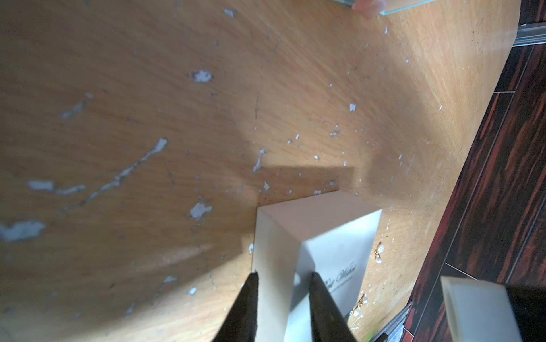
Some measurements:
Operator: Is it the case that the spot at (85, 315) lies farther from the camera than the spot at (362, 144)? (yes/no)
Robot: no
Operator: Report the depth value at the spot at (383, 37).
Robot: The spot at (383, 37) sits about 13.9 cm away.
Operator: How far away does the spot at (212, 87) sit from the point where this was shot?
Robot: Close to 7.7 cm.
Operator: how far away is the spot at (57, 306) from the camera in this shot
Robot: Estimated at 6.6 cm.
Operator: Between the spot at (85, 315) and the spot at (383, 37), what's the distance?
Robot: Straight line: 21.6 cm.
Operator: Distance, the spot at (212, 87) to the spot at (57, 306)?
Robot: Approximately 9.1 cm.
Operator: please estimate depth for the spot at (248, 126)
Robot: The camera is 9.1 cm from the spot at (248, 126).
